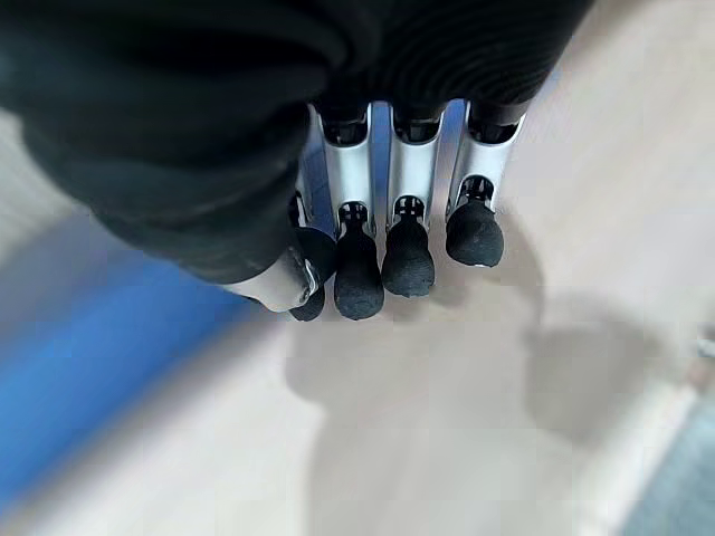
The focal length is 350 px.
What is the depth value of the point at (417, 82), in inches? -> The point at (417, 82) is at a depth of 2.8in.
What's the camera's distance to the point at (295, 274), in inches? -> The point at (295, 274) has a depth from the camera of 3.7in.
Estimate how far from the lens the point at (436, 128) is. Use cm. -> Seen from the camera, the point at (436, 128) lies at a depth of 11.5cm.
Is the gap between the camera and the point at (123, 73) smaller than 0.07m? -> Yes.
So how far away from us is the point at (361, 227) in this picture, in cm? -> The depth of the point at (361, 227) is 12.5cm.
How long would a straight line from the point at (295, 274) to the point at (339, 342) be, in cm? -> A straight line from the point at (295, 274) to the point at (339, 342) would be 7.0cm long.
